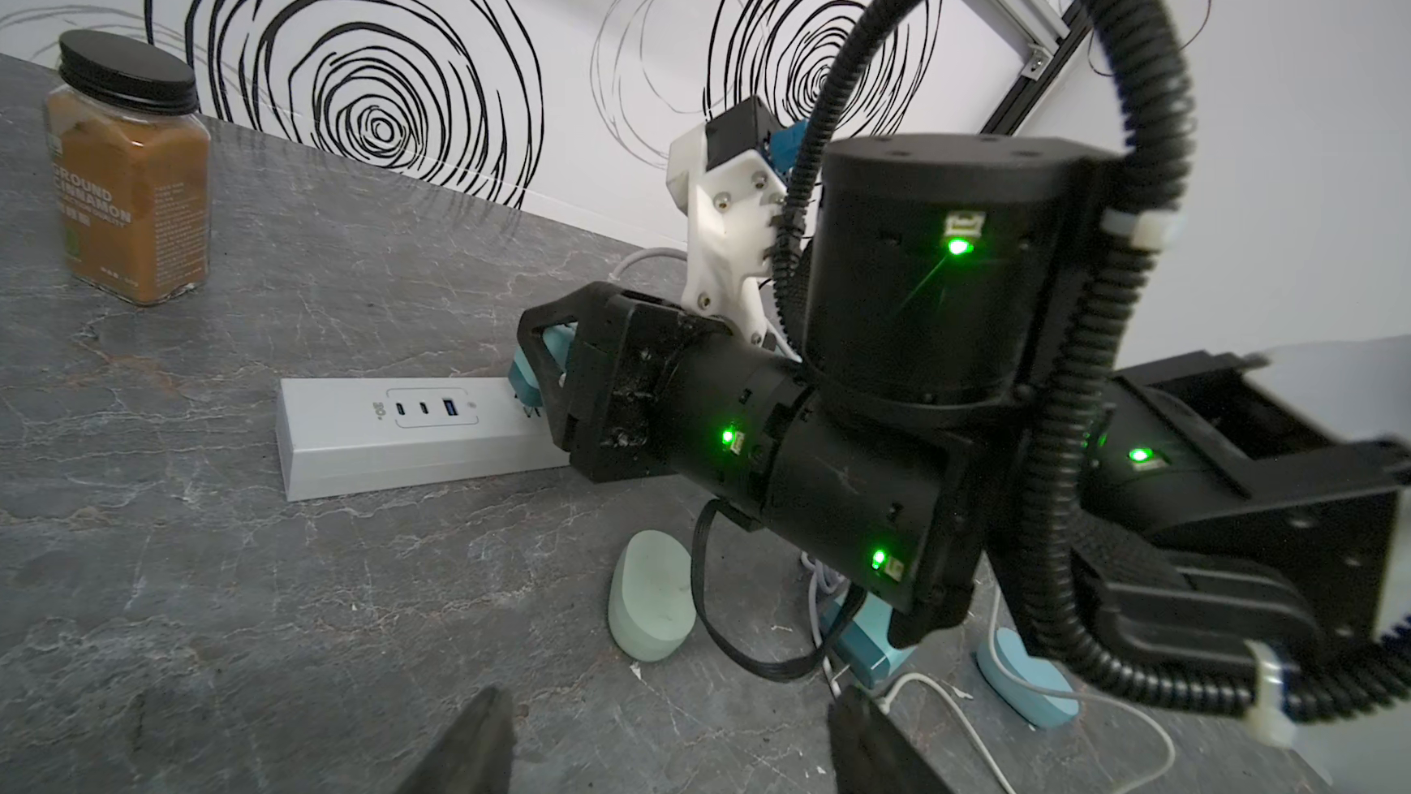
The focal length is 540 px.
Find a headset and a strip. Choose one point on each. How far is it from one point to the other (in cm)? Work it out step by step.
Headset: pixel (653, 604), depth ~ 25.6 cm
Strip: pixel (397, 437), depth ~ 24.9 cm
Offset across the image ~ 13.8 cm
Depth offset = 25.6 - 24.9 = 0.7 cm
Distance = sqrt(offset across the image**2 + depth offset**2) = sqrt(13.8**2 + 0.7**2) = 13.8 cm
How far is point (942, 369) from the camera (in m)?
0.123
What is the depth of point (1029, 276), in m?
0.113
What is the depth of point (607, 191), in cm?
64.9
